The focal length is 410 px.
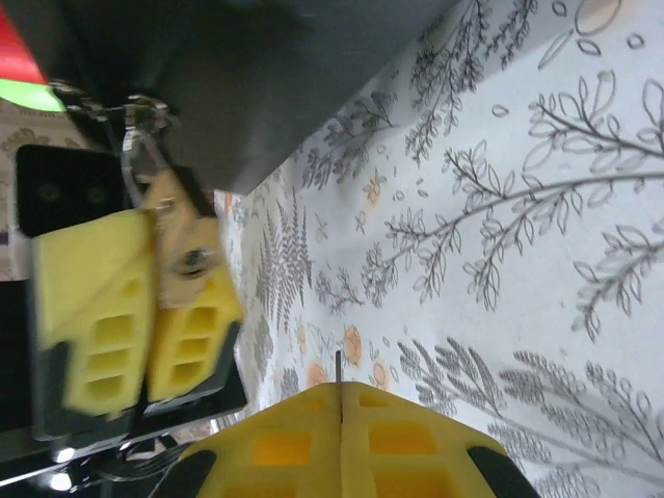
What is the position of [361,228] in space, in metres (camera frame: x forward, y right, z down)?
(0.176, 0.013, -0.009)

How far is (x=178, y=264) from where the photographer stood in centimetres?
10.4

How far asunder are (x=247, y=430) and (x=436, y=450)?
3.2 centimetres

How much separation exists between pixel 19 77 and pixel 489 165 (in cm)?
40.1

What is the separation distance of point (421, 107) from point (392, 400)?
9.6 centimetres

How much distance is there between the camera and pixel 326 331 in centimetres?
21.3

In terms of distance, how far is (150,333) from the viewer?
0.121 m

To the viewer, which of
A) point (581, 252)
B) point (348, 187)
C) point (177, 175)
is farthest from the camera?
point (348, 187)

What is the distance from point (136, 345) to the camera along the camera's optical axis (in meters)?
0.117

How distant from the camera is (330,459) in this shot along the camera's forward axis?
0.202 feet

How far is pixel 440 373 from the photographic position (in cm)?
12.5

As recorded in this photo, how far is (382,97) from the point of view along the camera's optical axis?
0.514 feet

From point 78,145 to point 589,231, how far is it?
79.8cm

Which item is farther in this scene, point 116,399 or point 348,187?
point 348,187

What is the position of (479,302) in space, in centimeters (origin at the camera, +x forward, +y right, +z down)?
(10.9, 4.0, 1.4)

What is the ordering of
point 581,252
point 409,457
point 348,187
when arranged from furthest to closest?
point 348,187, point 581,252, point 409,457

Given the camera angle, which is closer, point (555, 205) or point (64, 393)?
point (555, 205)

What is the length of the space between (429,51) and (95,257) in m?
0.116

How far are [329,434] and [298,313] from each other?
19.1 cm

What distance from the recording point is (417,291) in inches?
5.35

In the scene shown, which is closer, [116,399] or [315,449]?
[315,449]

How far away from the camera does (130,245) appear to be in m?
0.105

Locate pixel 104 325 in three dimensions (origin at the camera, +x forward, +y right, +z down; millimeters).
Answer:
(109, -61, 21)
